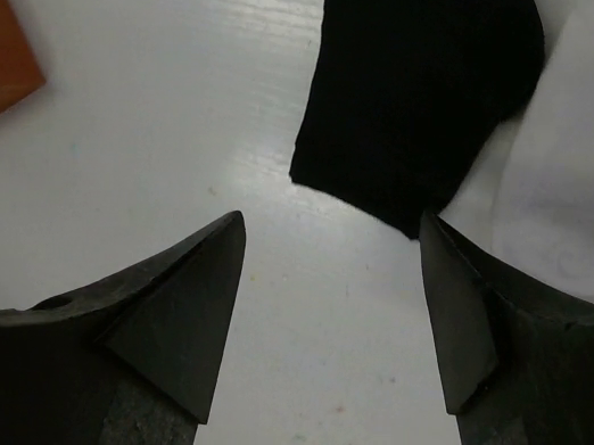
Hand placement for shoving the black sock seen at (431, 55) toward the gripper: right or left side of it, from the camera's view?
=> right
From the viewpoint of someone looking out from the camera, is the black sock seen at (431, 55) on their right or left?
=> right
